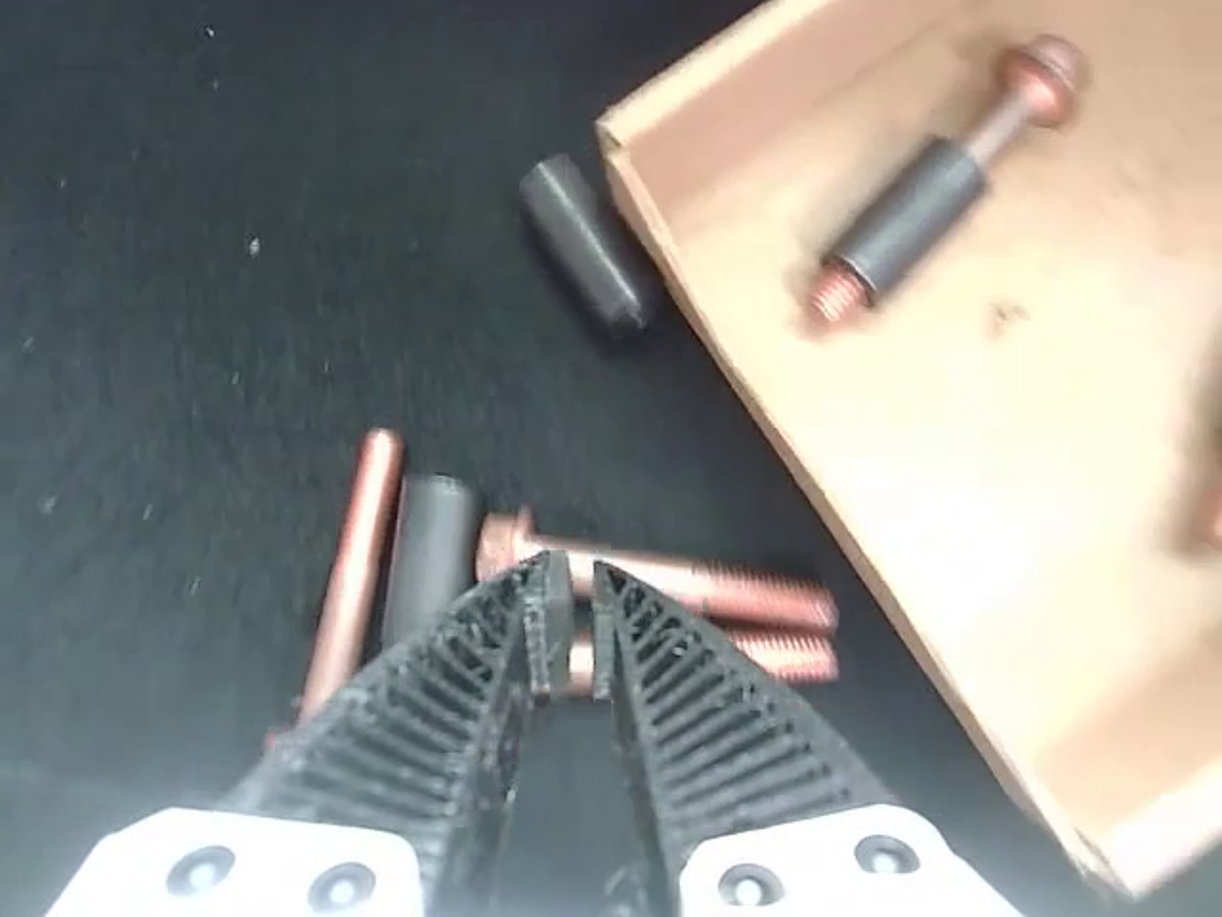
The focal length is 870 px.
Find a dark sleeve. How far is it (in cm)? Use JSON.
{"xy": [430, 551], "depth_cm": 18.5}
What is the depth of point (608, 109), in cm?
20.8
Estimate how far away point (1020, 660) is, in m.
0.182
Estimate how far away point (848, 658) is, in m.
0.197
